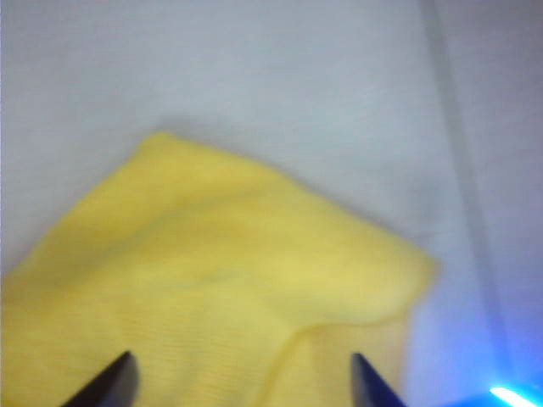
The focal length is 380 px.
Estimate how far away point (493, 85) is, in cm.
21.3
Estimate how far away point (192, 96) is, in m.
0.19
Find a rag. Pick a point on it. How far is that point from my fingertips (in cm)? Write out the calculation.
Where the fingertips would meet: at (241, 358), depth ≈ 9.5 cm
Rag: at (237, 263), depth ≈ 19.4 cm
Forward = object depth − fingertip depth = 19.4 − 9.5 = 9.9 cm
Right of the fingertips ≈ -1.1 cm
Down from the fingertips ≈ -0.8 cm
Distance = √(forward² + right² + down²) = √(9.9² + (-1.1)² + (-0.8)²) = 10.0 cm
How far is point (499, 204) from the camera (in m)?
0.22
